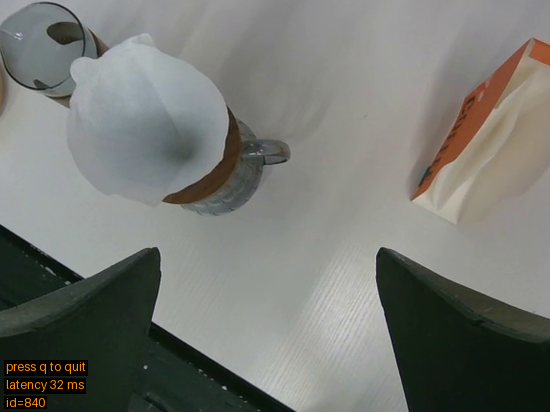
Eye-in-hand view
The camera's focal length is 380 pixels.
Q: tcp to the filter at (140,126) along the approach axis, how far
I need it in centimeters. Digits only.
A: 15.1
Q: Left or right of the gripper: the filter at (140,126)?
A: left
